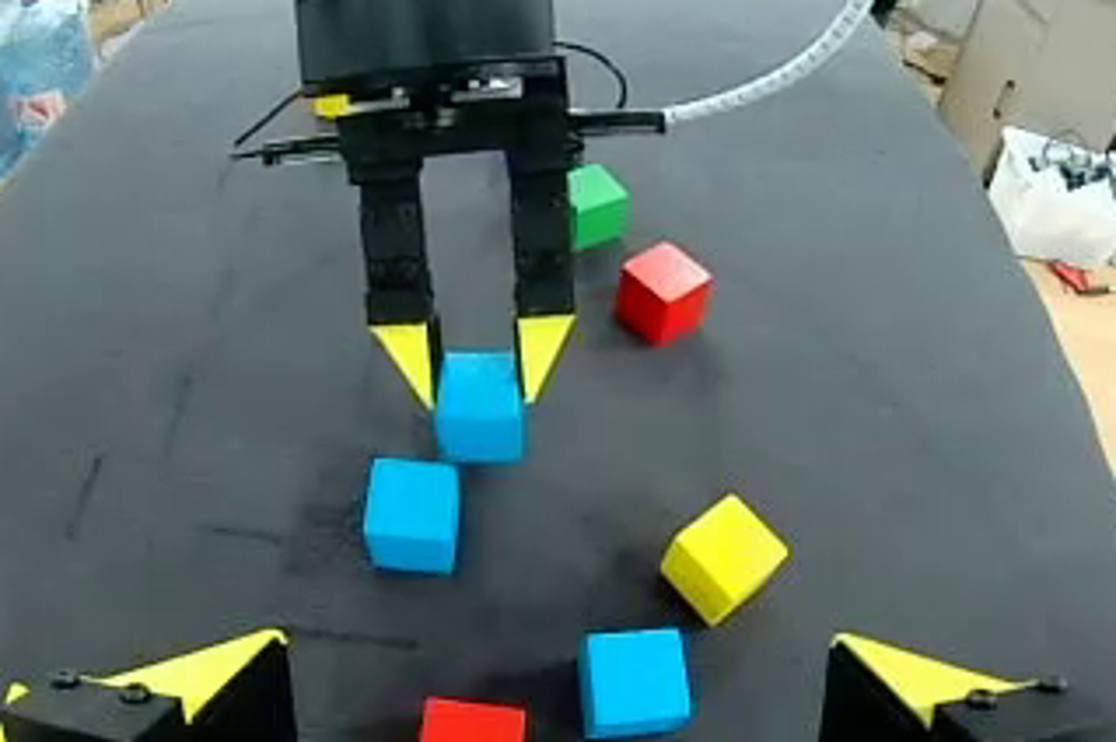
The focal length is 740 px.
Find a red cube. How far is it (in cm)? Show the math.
Pixel: (666, 288)
Edge pixels: (629, 262), (694, 326)
Apparent span = sqrt((694 - 629)^2 + (326 - 262)^2) = 91 px
Real span ≈ 4.3 cm
Depth = focal length * real span / apparent span = 740 * 4.3 / 91 = 35.0 cm
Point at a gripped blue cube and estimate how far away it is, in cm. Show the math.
Pixel: (477, 397)
Edge pixels: (479, 351), (479, 463)
Apparent span = 463 - 351 = 112 px
Real span ≈ 4.2 cm
Depth = focal length * real span / apparent span = 740 * 4.2 / 112 = 27.8 cm
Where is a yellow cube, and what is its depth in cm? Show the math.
Pixel: (718, 561)
Edge pixels: (682, 598), (761, 519)
Apparent span = sqrt((761 - 682)^2 + (598 - 519)^2) = 112 px
Real span ≈ 4.0 cm
Depth = focal length * real span / apparent span = 740 * 4.0 / 112 = 26.4 cm
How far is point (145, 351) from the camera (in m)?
0.316
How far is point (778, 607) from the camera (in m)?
0.265
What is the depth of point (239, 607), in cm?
24.7
